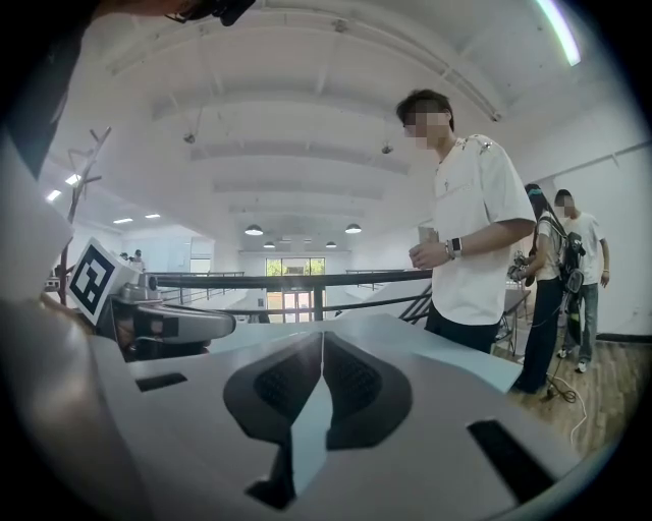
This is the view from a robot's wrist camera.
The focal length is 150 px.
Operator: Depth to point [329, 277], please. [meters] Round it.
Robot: approximately 1.04 m
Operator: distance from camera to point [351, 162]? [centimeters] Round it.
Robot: approximately 335 cm
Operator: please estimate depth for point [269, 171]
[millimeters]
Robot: approximately 3448 mm
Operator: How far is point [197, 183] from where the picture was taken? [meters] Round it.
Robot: approximately 3.17 m
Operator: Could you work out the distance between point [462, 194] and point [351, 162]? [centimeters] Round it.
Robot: approximately 356 cm
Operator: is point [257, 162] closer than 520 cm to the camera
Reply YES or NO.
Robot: YES
